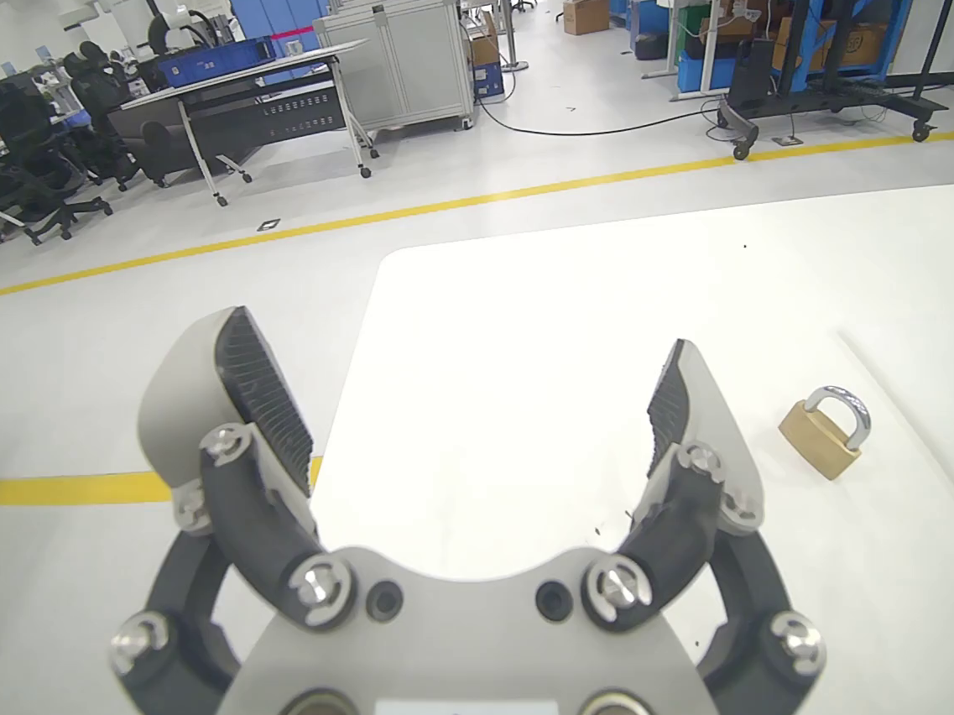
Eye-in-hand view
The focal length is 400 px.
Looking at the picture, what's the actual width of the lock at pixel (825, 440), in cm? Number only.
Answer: 5.2
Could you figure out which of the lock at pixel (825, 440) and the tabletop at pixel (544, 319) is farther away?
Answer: tabletop
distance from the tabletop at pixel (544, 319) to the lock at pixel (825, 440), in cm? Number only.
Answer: 23.0
